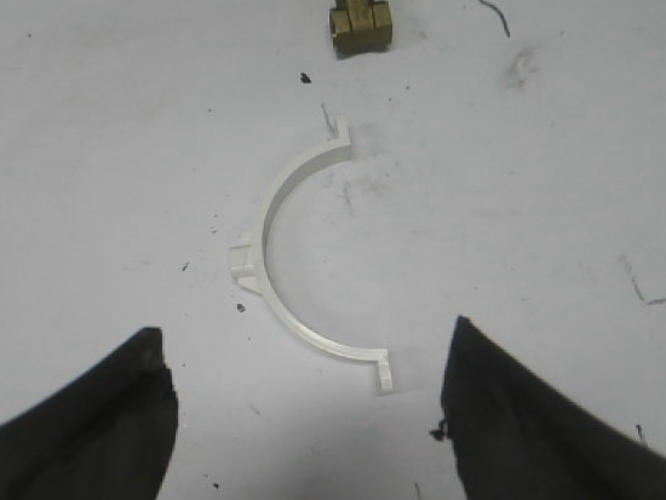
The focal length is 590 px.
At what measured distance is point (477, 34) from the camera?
1.198ft

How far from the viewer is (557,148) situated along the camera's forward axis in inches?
13.51

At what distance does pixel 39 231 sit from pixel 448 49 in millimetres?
260

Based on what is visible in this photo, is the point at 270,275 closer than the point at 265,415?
No

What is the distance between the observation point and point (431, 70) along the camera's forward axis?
1.171 ft

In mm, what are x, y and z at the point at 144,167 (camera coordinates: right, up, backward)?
(-107, 47, -335)

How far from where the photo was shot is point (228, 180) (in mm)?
334

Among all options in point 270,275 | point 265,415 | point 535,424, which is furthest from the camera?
point 270,275

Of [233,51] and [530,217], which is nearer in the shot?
[530,217]

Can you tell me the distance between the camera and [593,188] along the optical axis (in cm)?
33.6

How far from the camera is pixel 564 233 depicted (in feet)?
1.077

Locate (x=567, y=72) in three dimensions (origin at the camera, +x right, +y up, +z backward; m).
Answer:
(0.139, 0.106, -0.358)

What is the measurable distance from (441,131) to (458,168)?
25 mm

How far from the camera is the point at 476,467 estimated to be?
106mm

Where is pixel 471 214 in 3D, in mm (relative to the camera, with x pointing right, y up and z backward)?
(76, 19, -330)

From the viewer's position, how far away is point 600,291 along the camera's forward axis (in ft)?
1.047

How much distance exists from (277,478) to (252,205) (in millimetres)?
143

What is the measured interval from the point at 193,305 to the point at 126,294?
3.6cm

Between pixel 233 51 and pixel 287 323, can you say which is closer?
pixel 287 323

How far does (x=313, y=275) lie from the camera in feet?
1.046

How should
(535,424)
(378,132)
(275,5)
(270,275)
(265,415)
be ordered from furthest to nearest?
(275,5), (378,132), (270,275), (265,415), (535,424)

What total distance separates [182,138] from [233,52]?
64 millimetres

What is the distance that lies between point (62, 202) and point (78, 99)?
2.57 inches
